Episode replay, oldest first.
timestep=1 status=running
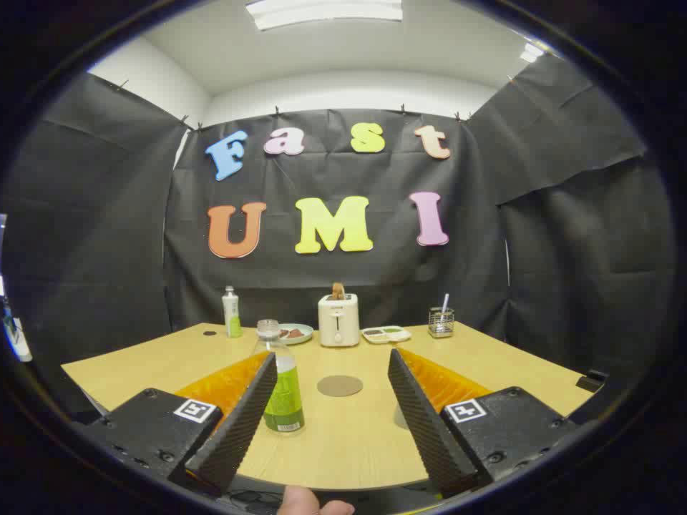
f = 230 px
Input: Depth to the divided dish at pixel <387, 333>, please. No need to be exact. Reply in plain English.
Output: Maybe 74 centimeters.
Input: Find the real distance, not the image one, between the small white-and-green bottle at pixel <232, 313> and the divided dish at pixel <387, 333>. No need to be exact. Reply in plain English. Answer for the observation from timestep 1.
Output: I'd say 55 centimeters.
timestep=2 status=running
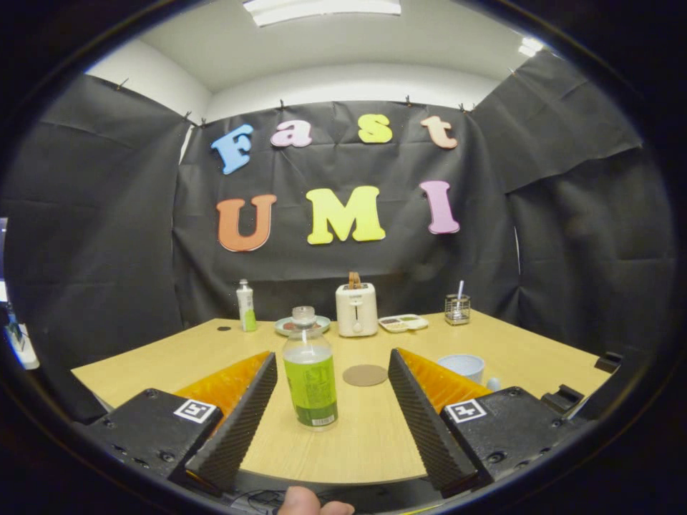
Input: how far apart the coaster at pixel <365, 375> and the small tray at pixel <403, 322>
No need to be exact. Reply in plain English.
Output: That's roughly 36 centimeters.
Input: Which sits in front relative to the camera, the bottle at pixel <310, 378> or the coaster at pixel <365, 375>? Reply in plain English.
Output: Should be the bottle.
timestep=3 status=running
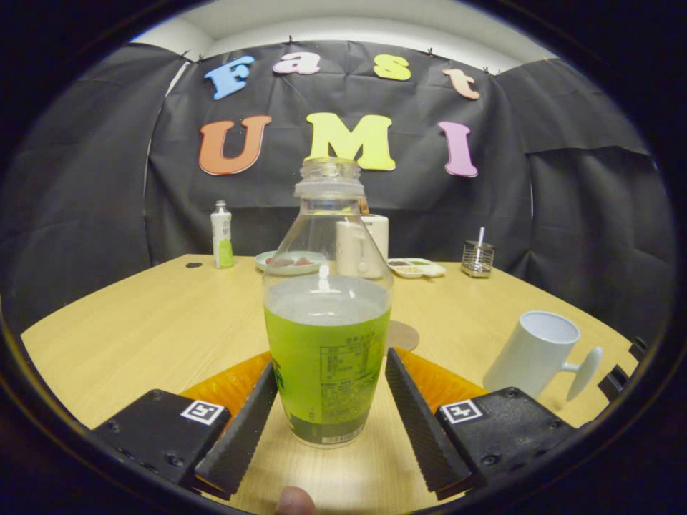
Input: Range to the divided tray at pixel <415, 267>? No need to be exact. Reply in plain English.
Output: Approximately 61 centimeters.
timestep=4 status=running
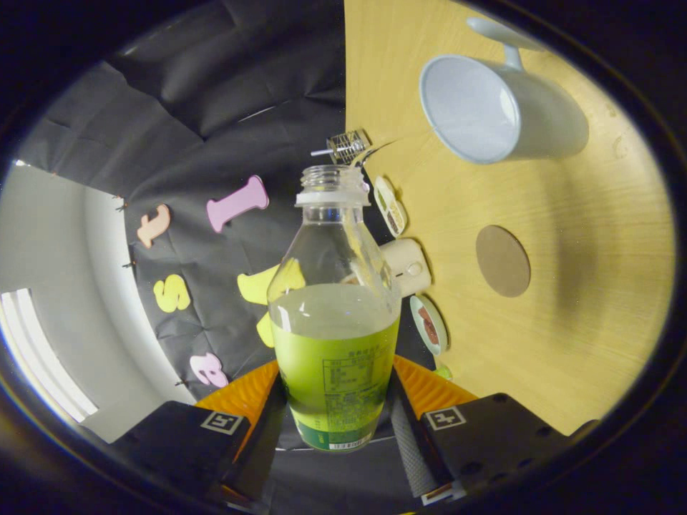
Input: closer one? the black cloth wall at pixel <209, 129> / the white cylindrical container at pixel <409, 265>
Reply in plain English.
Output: The white cylindrical container is closest.
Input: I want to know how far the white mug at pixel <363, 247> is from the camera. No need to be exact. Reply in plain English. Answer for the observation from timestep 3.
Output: I'd estimate 10 centimeters.
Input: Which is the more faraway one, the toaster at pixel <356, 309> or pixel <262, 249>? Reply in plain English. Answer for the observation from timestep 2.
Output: Pixel <262, 249> lies farther out.
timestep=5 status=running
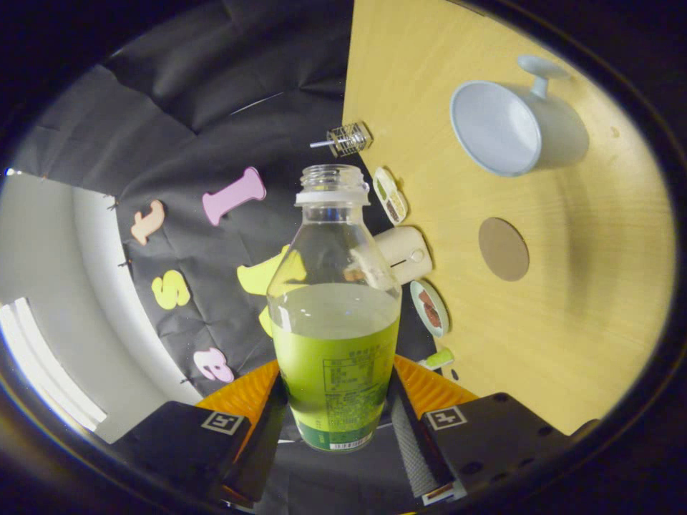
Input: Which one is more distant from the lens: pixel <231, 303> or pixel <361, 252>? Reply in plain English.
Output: The more distant is pixel <231, 303>.
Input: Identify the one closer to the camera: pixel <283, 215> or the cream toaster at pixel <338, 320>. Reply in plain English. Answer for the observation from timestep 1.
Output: Going with the cream toaster at pixel <338, 320>.
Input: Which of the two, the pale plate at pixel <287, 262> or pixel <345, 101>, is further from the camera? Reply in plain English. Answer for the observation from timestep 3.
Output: I'd go with pixel <345, 101>.
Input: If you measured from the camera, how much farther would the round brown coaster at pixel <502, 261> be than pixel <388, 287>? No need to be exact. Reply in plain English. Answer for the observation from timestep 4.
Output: It's 18 centimeters farther away.
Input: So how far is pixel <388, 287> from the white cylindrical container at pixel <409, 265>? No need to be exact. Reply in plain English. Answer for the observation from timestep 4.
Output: About 45 centimeters apart.
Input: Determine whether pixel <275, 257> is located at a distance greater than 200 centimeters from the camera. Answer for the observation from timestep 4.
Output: No
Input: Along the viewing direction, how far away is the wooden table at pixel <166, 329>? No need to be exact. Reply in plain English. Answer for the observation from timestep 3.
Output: Maybe 24 centimeters.
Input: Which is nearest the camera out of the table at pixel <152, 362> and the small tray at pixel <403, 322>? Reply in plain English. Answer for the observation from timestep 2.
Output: The table is closer.
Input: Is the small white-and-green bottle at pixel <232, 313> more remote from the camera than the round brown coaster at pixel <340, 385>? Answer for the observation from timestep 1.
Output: Yes
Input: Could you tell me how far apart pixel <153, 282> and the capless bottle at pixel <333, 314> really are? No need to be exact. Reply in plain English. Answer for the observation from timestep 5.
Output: Straight line: 124 centimeters.
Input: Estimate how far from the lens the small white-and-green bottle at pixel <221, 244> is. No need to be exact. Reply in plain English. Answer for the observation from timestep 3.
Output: The small white-and-green bottle at pixel <221, 244> sits about 57 centimeters away.
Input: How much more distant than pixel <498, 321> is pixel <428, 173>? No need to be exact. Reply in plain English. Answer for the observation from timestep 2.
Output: About 40 centimeters further away.
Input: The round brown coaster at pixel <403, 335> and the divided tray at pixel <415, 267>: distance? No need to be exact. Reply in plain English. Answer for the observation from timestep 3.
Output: Around 35 centimeters, point to point.
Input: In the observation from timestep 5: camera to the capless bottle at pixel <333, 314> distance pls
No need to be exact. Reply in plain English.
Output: It's about 9 centimeters away.
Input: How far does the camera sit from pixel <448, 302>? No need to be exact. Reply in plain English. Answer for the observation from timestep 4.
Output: I'd say 54 centimeters.
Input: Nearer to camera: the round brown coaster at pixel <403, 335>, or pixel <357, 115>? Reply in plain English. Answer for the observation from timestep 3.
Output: The round brown coaster at pixel <403, 335> is nearer the lens.
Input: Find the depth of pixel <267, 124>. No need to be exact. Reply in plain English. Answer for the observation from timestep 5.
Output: Approximately 72 centimeters.
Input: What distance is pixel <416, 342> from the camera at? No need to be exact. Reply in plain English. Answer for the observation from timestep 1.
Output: About 64 centimeters.
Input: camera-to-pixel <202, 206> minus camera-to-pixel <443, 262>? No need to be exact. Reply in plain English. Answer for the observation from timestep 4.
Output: by 32 centimeters
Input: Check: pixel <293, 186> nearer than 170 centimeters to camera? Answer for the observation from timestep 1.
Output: Yes
